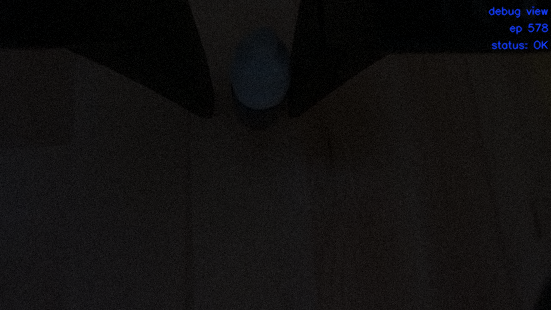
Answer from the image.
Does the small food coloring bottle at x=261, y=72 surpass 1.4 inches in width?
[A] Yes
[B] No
[B] No
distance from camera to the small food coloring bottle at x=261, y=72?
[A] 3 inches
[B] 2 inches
[A] 3 inches
